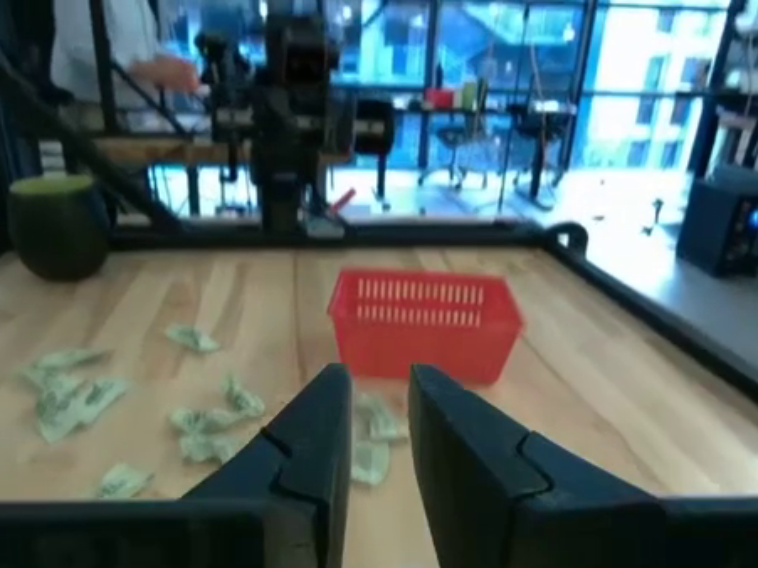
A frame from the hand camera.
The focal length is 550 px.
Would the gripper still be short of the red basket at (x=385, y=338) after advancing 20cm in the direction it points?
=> Yes.
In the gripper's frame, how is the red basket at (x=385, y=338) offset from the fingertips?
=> Right 2.5cm, down 12.1cm, forward 29.1cm.
